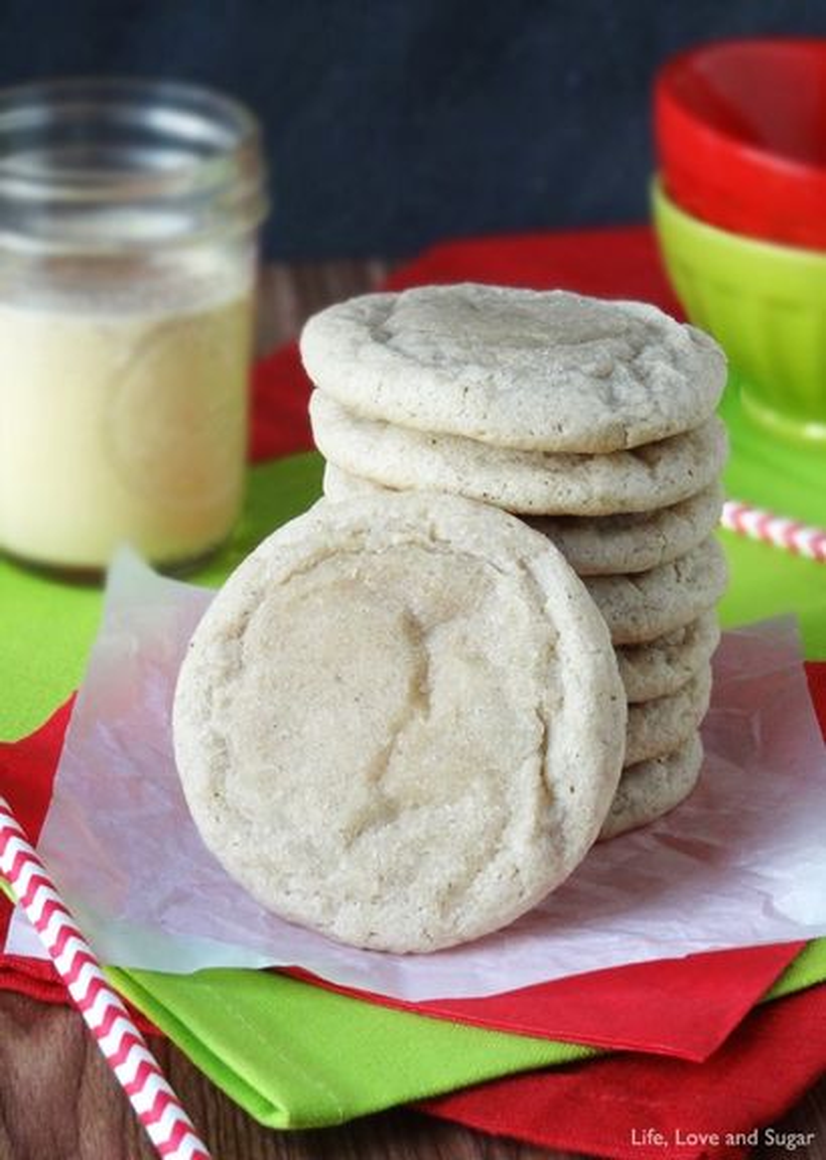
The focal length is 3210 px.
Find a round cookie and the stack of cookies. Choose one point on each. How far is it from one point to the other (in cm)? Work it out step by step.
Round cookie: pixel (399, 719), depth ≈ 57.4 cm
Stack of cookies: pixel (557, 470), depth ≈ 57.9 cm
Offset across the image ≈ 5.3 cm
Depth offset = 57.9 - 57.4 = 0.5 cm
Total distance = sqrt(offset across the image^2 + depth offset^2) = sqrt(5.3^2 + 0.5^2) = 5.3 cm
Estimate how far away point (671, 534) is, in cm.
59.4
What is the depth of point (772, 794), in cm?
62.7
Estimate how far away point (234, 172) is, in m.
0.734
